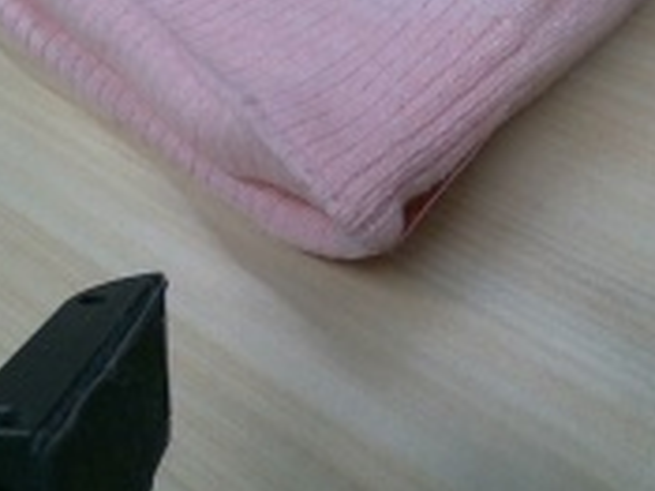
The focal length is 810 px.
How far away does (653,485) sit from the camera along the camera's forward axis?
0.407 feet

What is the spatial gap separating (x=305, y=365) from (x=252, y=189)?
3.6cm

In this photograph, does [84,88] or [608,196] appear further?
[84,88]

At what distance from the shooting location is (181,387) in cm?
14.5

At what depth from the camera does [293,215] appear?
15.2 centimetres

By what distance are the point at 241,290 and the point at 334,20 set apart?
0.054 metres

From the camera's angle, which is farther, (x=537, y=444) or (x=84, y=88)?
(x=84, y=88)

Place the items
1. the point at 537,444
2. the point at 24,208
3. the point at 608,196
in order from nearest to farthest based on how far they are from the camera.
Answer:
1. the point at 537,444
2. the point at 608,196
3. the point at 24,208

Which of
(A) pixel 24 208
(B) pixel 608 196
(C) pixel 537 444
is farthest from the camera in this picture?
(A) pixel 24 208

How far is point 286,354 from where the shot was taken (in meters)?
0.145

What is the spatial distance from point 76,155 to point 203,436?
7.1 centimetres

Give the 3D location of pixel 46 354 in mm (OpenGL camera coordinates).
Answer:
(-27, -11, -80)

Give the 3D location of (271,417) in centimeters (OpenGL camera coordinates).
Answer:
(-1.0, -3.0, -14.0)

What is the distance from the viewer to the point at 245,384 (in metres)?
0.143

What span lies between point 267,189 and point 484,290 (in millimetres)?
45

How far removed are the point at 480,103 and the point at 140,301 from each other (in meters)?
0.078

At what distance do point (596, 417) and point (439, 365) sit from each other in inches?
1.07

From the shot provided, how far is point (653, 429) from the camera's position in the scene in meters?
0.128

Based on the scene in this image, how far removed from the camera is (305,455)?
0.444 ft

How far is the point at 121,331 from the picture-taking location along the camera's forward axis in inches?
3.35

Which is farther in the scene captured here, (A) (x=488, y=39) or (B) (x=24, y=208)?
(B) (x=24, y=208)

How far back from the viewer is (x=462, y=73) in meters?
0.144

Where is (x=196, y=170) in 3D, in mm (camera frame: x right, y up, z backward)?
(-26, 15, -165)
